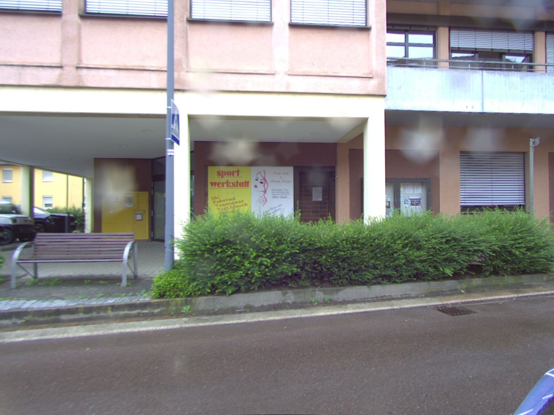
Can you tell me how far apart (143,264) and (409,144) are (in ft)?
25.2

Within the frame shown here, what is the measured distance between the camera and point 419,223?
6.19 m

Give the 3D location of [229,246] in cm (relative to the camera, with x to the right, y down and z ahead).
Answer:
(-72, 56, 515)

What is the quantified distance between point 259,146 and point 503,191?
741cm

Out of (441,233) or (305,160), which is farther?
(305,160)

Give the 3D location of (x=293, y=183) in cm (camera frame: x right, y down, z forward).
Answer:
(46, -67, 967)

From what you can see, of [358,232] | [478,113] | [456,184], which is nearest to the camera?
[358,232]

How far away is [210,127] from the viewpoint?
8.02m

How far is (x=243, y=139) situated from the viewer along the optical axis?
9396 mm

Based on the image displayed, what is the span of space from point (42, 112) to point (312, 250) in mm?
5745

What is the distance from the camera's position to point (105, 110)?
6.64 metres

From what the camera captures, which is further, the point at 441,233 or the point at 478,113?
the point at 478,113

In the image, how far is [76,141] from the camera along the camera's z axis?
9.65m

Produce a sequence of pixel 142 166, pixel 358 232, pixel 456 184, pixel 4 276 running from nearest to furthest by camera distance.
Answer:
1. pixel 358 232
2. pixel 4 276
3. pixel 456 184
4. pixel 142 166

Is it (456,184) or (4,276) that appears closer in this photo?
(4,276)

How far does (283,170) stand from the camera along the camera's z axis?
9664mm

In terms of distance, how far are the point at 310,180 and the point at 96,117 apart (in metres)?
6.01

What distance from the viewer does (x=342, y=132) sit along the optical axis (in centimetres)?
869

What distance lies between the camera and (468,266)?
7.26m

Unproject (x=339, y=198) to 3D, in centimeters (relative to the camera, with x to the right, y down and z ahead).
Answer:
(177, -25, 971)

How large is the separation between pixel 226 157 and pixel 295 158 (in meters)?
1.92

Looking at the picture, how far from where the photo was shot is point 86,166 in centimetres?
1507

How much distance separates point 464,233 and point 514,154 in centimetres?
593
